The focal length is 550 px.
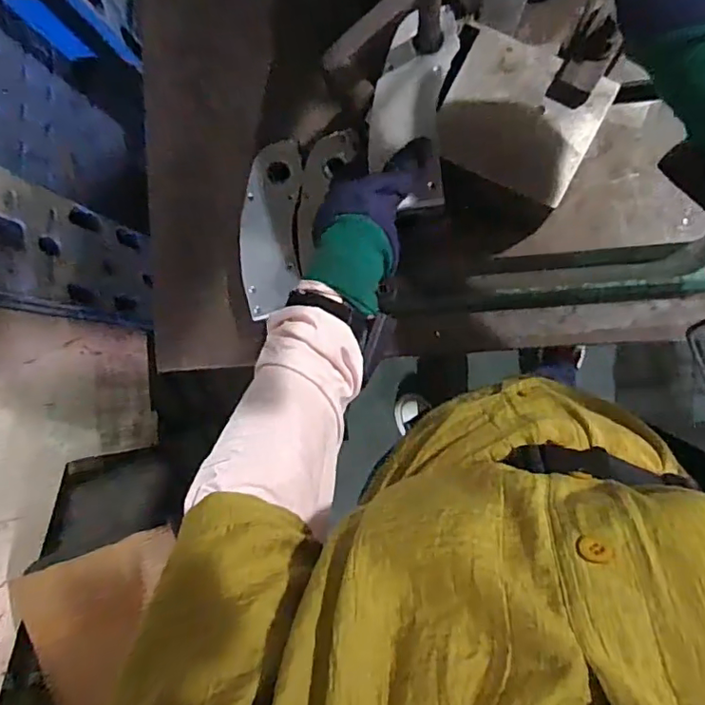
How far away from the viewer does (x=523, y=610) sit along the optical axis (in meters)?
0.205

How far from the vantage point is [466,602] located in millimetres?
218

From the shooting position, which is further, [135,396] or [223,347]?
[135,396]

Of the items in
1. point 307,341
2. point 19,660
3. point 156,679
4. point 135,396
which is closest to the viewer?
point 156,679

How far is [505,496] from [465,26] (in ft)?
1.324

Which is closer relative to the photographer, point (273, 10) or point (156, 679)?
point (156, 679)

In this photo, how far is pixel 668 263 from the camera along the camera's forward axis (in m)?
0.538

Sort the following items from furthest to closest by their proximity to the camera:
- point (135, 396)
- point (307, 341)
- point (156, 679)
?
1. point (135, 396)
2. point (307, 341)
3. point (156, 679)

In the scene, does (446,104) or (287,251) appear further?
(287,251)

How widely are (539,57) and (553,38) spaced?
11.2 cm

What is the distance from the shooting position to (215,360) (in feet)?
2.167

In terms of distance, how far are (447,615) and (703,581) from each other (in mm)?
97

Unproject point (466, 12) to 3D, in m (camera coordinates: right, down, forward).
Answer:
(0.099, -0.293, 0.474)

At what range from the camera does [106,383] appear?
1.112 metres

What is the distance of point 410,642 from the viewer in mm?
217

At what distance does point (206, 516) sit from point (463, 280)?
0.335 meters

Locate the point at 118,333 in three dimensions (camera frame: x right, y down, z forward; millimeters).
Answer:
(-501, -40, 1177)

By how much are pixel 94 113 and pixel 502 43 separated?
2.558 feet

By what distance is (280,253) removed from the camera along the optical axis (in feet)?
1.893

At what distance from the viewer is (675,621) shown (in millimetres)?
200

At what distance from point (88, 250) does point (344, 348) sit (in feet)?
1.747

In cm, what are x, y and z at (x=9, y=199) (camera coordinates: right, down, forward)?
(-39.3, -17.6, 62.9)

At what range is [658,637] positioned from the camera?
0.649 feet
